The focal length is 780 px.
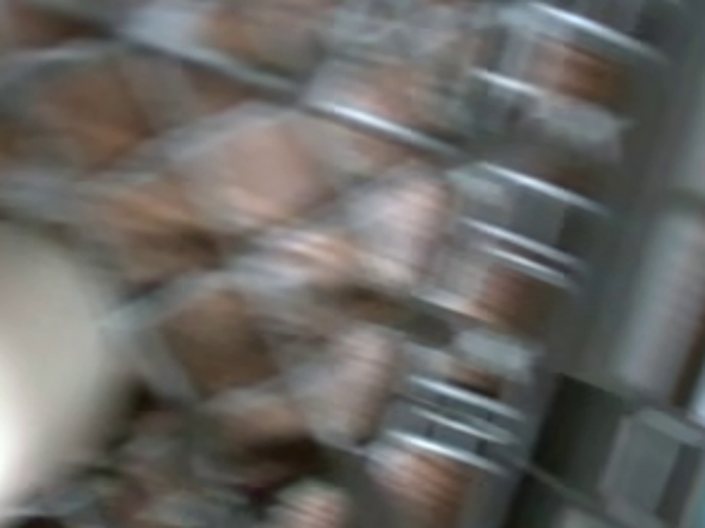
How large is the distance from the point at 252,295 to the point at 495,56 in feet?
0.360

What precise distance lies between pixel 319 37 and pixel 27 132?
9.3 centimetres

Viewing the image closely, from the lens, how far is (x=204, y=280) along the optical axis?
0.248 m

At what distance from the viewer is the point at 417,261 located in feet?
0.846

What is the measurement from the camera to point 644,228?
231mm

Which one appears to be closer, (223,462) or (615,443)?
(615,443)

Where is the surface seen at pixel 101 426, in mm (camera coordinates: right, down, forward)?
(-80, 52, 243)

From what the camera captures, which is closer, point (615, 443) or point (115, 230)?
point (615, 443)

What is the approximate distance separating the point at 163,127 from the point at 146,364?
0.244ft

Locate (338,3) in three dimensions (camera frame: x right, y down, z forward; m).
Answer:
(-0.005, -0.080, 0.244)

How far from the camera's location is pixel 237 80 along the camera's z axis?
24.2cm

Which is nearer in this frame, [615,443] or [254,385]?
[615,443]

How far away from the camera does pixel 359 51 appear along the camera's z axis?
0.247m

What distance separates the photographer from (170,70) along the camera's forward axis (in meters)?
0.237

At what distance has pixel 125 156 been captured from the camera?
24.0 centimetres

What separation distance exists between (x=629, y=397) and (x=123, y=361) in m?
0.150

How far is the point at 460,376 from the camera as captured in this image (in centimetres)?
26.2

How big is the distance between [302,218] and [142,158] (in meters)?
0.053

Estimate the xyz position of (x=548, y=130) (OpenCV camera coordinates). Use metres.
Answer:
(0.064, -0.044, 0.259)

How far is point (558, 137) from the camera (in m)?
0.260

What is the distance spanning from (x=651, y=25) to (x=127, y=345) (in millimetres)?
197
